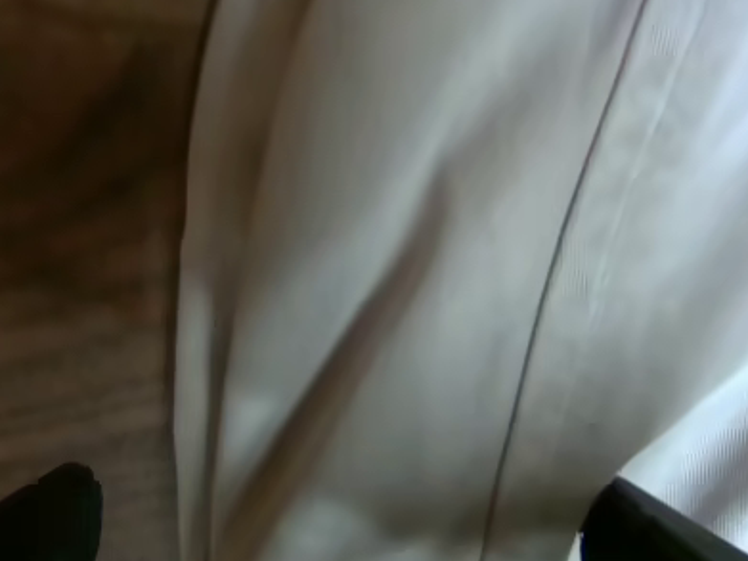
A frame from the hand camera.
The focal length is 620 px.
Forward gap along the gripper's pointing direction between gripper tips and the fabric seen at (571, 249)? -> 4.3 cm
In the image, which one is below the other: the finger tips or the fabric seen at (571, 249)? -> The finger tips
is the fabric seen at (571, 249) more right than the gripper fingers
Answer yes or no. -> Yes
